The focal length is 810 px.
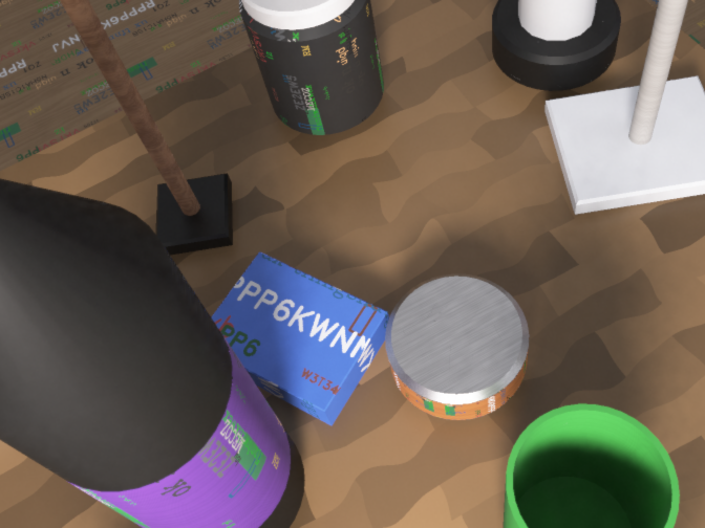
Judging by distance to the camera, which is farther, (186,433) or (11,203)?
(186,433)

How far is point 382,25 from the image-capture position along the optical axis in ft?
2.16

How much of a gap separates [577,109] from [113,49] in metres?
0.32

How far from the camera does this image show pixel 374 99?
1.960 feet

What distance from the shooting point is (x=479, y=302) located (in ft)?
1.57

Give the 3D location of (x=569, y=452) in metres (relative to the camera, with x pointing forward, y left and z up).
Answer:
(0.412, -0.112, -0.097)

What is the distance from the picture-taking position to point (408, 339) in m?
0.47

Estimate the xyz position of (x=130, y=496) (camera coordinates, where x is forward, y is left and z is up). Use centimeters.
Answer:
(33.3, 9.0, -9.4)

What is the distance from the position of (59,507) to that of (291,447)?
0.499 feet

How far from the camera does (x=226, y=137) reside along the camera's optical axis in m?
0.62

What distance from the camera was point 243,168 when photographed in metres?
0.60

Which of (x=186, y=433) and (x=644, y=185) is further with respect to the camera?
(x=644, y=185)

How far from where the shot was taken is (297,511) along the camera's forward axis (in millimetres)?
466

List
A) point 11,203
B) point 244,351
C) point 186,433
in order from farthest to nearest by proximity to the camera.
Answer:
point 244,351 → point 186,433 → point 11,203

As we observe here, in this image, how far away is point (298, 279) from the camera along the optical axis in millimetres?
517

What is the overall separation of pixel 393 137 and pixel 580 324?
0.653 feet

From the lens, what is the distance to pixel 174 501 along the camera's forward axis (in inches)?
13.75

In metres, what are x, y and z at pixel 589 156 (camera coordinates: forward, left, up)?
(0.546, -0.162, 0.074)

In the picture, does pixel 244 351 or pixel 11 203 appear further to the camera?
pixel 244 351

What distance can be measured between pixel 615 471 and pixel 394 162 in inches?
10.75

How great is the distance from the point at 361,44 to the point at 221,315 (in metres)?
0.20

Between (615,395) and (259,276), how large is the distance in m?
0.23

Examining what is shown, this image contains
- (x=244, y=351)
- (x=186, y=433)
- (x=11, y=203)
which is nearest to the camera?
(x=11, y=203)
